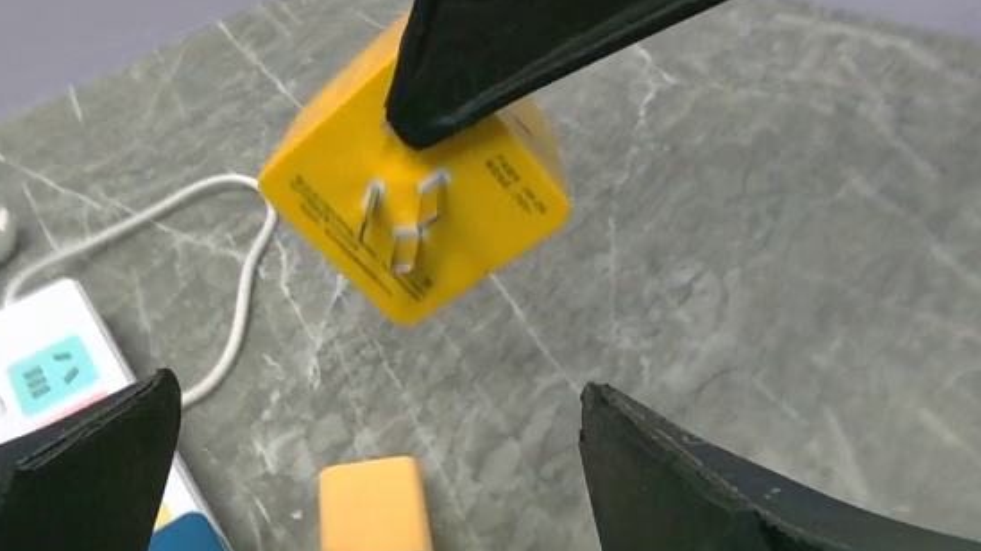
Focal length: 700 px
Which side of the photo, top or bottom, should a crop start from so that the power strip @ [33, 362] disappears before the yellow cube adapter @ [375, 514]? top
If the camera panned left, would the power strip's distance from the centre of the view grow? no
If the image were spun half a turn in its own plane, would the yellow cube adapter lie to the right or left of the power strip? left
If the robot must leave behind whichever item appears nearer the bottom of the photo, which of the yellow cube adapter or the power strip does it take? the power strip
